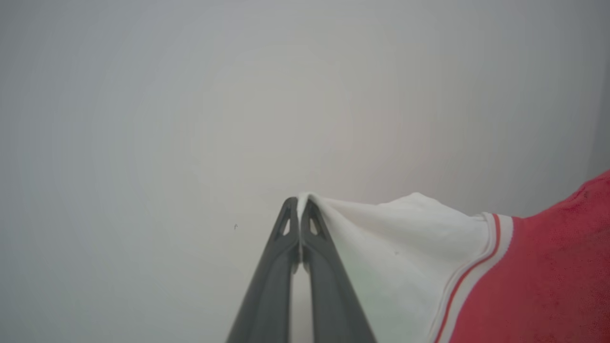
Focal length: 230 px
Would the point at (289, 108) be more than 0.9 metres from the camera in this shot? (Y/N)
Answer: N.
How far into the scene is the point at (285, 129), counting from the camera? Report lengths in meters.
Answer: 0.415 metres.
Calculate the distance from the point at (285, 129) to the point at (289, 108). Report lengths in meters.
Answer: 0.039 metres.
